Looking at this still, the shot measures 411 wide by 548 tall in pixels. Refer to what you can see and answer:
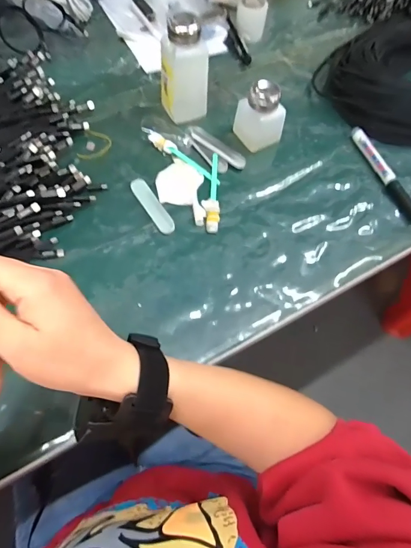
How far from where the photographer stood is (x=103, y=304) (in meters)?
0.402

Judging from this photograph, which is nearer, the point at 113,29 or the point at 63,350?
the point at 63,350

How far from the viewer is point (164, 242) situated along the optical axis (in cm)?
44.0

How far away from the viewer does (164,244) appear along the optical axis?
43.9 cm

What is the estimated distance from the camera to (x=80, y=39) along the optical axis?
62.3 cm

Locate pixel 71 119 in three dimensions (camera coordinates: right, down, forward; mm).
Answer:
(-185, -214, 507)

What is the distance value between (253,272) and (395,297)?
1037 millimetres

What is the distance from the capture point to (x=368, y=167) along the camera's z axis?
520 millimetres

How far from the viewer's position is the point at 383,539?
8.39 inches

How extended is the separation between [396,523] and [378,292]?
1179 millimetres

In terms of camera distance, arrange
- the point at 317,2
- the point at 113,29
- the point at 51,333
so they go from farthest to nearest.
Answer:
1. the point at 317,2
2. the point at 113,29
3. the point at 51,333

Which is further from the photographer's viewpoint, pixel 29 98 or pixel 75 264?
pixel 29 98

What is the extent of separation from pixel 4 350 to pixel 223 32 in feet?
2.103

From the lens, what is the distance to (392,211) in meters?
0.486

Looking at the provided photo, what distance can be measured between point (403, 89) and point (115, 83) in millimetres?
427

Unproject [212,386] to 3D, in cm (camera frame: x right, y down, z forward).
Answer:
(0.6, 9.3, 30.2)

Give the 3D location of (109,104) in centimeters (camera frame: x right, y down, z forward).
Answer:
(-14.2, -25.0, 54.1)

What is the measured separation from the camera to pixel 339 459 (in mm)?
241

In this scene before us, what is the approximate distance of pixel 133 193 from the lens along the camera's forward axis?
1.533 feet

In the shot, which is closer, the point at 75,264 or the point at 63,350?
the point at 63,350

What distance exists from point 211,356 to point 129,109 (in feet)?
1.261

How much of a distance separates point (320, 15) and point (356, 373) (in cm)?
99.7

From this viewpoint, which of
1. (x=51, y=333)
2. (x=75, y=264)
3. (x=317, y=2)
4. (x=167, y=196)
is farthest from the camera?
(x=317, y=2)
